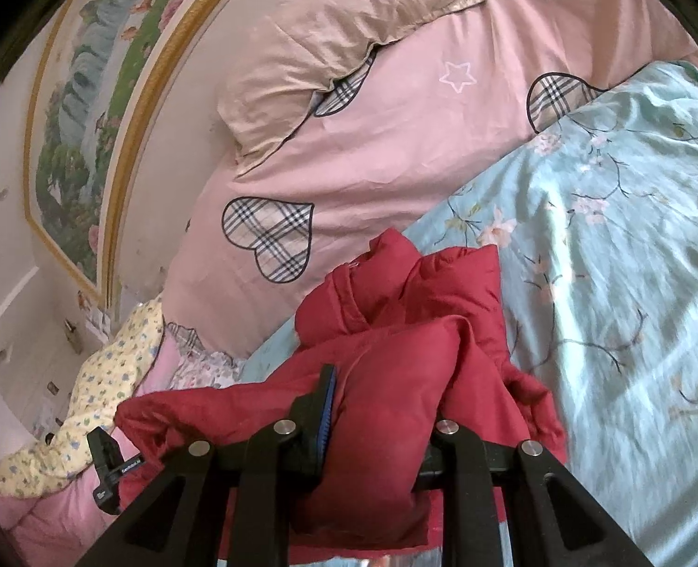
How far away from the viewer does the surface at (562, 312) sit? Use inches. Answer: 8.0 in
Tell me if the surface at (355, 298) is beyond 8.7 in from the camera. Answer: yep
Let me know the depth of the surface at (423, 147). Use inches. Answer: 15.7 in
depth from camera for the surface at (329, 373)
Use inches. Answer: 4.2 in
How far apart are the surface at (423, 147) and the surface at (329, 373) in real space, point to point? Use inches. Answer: 15.8 in
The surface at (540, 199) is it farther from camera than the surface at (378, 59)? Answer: nope
